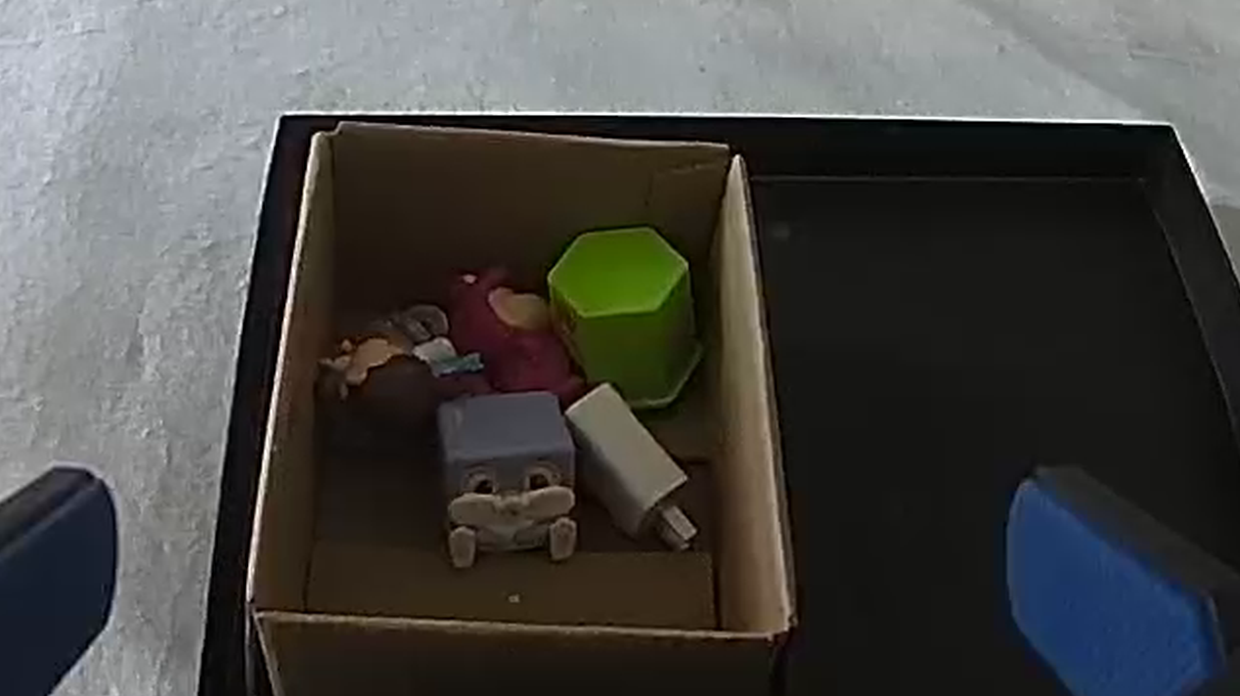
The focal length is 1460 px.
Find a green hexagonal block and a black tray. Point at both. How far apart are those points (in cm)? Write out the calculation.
Green hexagonal block: at (624, 294), depth ≈ 51.3 cm
Black tray: at (982, 302), depth ≈ 60.1 cm
Difference in the image plane ≈ 15.8 cm
Depth difference = 60.1 - 51.3 = 8.8 cm
Straight-line distance = √(difference in the image plane² + depth difference²) = √(15.8² + 8.8²) = 18.1 cm
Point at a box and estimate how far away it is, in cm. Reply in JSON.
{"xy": [624, 655], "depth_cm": 40.1}
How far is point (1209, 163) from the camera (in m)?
0.685
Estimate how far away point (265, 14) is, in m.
0.741
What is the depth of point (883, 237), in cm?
62.6
